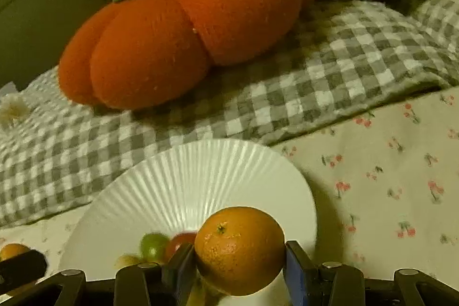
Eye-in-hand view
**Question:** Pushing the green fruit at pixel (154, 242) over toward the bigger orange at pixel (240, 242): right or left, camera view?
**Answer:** Right

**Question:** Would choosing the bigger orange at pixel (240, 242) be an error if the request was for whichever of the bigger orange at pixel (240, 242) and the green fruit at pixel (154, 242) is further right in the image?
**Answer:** No

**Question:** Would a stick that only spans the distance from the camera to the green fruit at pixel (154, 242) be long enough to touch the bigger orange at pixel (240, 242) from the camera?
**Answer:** Yes

